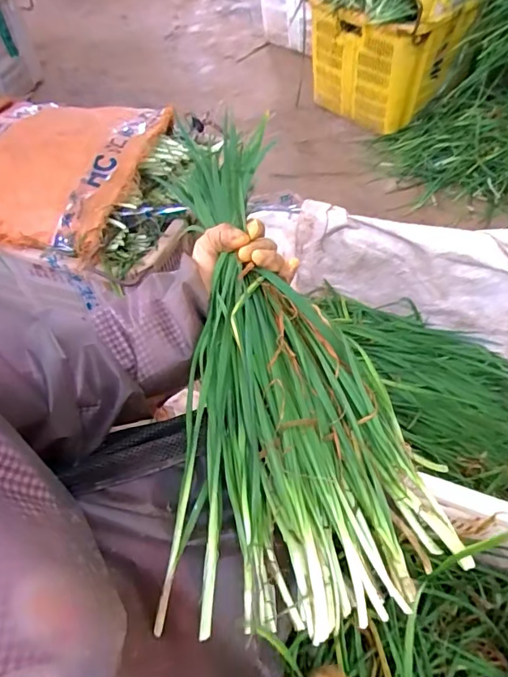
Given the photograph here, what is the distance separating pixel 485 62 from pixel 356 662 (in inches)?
58.20

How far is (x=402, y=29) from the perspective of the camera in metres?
1.252

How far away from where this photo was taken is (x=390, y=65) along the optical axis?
133.0 centimetres

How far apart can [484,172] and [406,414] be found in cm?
86.8

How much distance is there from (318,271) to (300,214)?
12.7 centimetres

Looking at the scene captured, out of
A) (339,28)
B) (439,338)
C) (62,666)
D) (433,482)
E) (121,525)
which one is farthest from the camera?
(339,28)

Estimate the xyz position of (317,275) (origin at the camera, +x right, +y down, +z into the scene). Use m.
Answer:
(0.127, -0.124, 0.938)

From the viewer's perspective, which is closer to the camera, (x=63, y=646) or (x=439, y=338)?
(x=63, y=646)

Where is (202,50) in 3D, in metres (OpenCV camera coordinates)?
(-0.208, -1.155, 1.905)

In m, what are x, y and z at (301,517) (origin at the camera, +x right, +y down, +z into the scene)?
(0.039, 0.146, 0.366)

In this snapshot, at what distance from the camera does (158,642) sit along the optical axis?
0.371 meters

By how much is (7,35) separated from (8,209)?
3.839 feet

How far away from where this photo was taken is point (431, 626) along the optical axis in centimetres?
57.8

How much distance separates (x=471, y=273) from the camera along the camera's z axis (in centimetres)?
79.4

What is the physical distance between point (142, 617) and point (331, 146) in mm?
1465

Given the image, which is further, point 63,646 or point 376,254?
point 376,254

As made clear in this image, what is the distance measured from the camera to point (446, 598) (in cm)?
61.8

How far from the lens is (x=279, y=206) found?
2.883 ft

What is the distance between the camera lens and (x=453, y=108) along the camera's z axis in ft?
4.615

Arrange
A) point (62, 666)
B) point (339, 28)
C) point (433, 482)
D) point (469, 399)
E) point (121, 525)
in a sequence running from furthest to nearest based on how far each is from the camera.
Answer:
point (339, 28)
point (469, 399)
point (433, 482)
point (121, 525)
point (62, 666)

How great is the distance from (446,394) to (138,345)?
0.591 meters

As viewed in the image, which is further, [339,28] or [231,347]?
[339,28]

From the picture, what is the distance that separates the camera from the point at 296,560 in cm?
37.1
